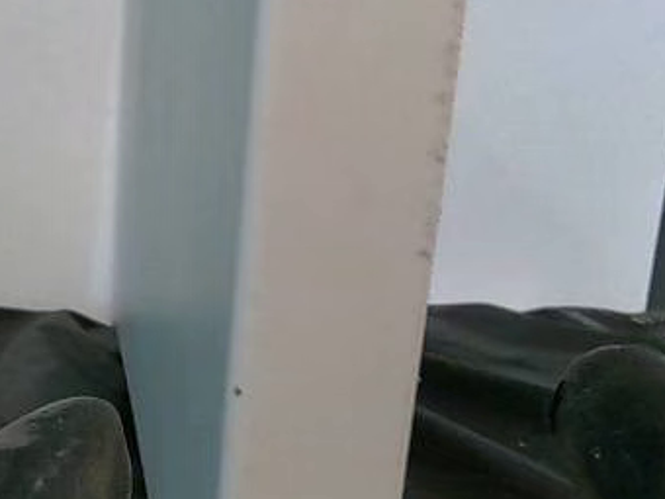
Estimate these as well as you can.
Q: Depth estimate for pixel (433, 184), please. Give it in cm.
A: About 14.5 centimetres
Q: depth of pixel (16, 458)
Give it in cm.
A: About 7.4 centimetres
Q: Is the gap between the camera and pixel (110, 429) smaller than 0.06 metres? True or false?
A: False
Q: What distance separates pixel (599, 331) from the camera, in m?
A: About 0.601 metres
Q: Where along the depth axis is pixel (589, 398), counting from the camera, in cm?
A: About 9.8 centimetres
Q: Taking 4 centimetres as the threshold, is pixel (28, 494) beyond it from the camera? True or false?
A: True
